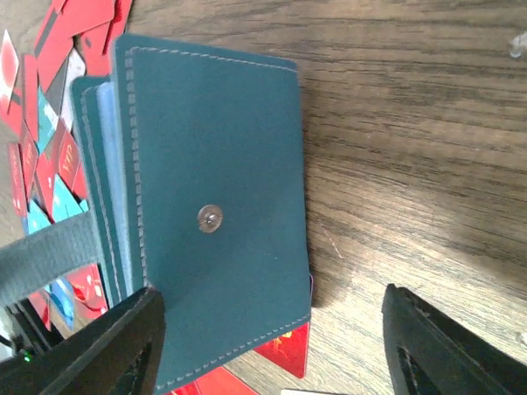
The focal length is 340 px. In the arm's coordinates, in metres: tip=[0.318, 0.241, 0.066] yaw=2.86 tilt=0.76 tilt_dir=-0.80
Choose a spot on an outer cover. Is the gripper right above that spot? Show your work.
Outer cover: pixel (210, 119)
Where the gripper would land: (356, 263)
Offset right in the image ≈ -0.021 m
Offset up in the image ≈ 0.053 m
Image right, in the arm's axes = (cos(yaw), sin(yaw)) = (cos(2.86), sin(2.86)) = (-0.961, 0.278)
Image up, in the arm's axes = (-sin(yaw), cos(yaw)) = (-0.278, -0.961)
Move = offset right · image right + offset up · image up = -0.021 · (-0.961, 0.278) + 0.053 · (-0.278, -0.961) = (0.005, -0.057) m
Goal = tip + move = (0.318, 0.241) + (0.005, -0.057) = (0.323, 0.184) m
Distance to move = √(0.005² + (-0.057)²) = 0.057 m
Lined up (within 0.02 m)? 0.057 ≥ 0.02, so no
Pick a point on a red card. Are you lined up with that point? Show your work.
Red card: pixel (17, 184)
Where the gripper would land: (356, 263)
Offset right in the image ≈ -0.446 m
Offset up in the image ≈ 0.007 m
Image right, in the arm's axes = (cos(yaw), sin(yaw)) = (cos(2.86), sin(2.86)) = (-0.961, 0.278)
Image up, in the arm's axes = (-sin(yaw), cos(yaw)) = (-0.278, -0.961)
Move = offset right · image right + offset up · image up = -0.446 · (-0.961, 0.278) + 0.007 · (-0.278, -0.961) = (0.427, -0.131) m
Goal = tip + move = (0.318, 0.241) + (0.427, -0.131) = (0.745, 0.110) m
Distance to move = √(0.427² + (-0.131)²) = 0.447 m
Lined up (within 0.02 m)? 0.447 ≥ 0.02, so no
